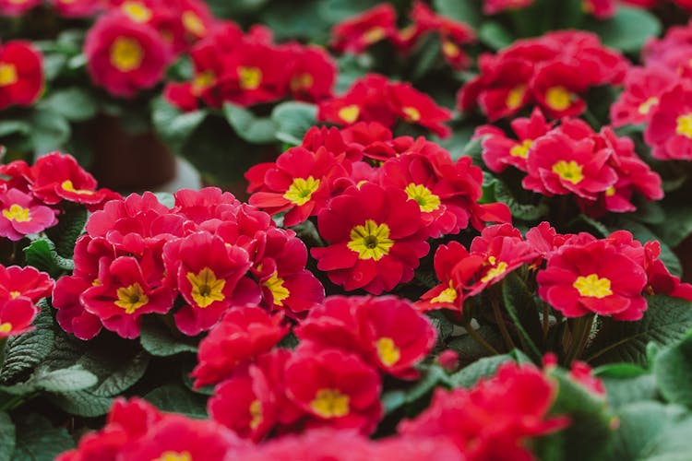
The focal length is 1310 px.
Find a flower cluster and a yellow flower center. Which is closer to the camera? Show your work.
Flower cluster: pixel (181, 265), depth ≈ 49.3 cm
Yellow flower center: pixel (370, 241), depth ≈ 54.6 cm
Comparison: 49.3 < 54.6
Closer to the camera: flower cluster
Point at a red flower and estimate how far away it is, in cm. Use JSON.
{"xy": [371, 331], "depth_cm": 45.1}
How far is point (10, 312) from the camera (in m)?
0.488
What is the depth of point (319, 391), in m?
0.441
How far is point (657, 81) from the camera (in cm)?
70.1
